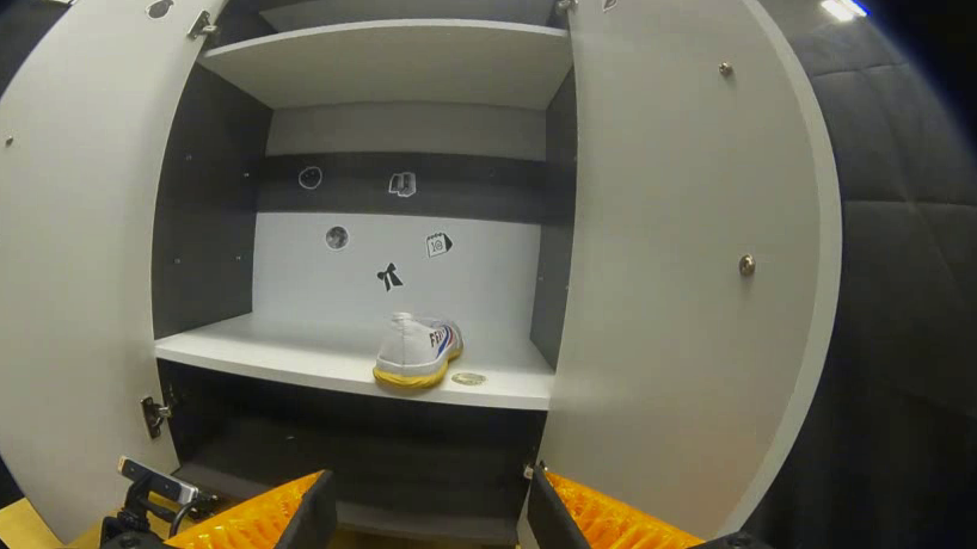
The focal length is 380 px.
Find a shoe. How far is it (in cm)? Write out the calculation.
Position in the image: (423, 341)
Endpoints: (381, 343), (450, 360)
Span in pixels = √((450 - 381)² + (360 - 343)²) = 71 px
True span ≈ 6.9 cm
Depth = focal length · true span / span in pixels = 380 · 6.9 / 71 = 36.9 cm
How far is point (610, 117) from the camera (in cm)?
22.9
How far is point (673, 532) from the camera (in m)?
0.080
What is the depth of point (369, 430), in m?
0.610
